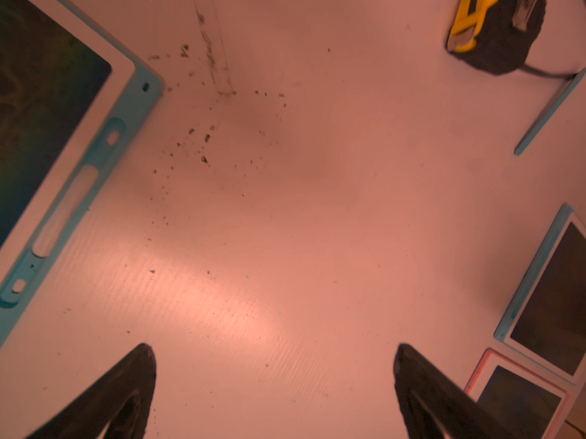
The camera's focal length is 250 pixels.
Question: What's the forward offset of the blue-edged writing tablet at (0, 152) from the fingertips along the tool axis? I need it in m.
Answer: 0.071 metres along the approach axis.

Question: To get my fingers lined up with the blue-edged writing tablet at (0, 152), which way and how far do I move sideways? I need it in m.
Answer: Estimate: 0.148 metres to the left.

